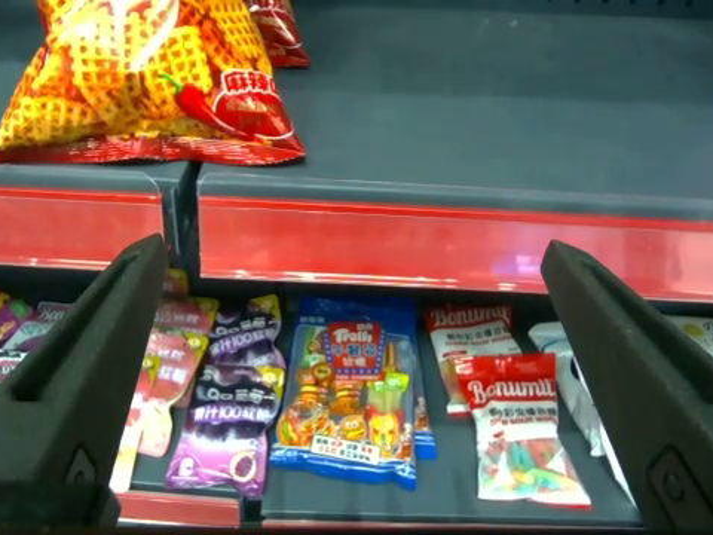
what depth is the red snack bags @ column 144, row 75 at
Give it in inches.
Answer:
7.4
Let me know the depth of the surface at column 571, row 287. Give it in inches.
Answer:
4.6
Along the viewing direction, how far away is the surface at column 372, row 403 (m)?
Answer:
0.498
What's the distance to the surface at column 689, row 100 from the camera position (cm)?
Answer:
30.1
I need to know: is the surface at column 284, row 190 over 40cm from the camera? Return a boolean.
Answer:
false
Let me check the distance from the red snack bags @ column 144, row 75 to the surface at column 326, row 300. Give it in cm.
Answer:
41.2
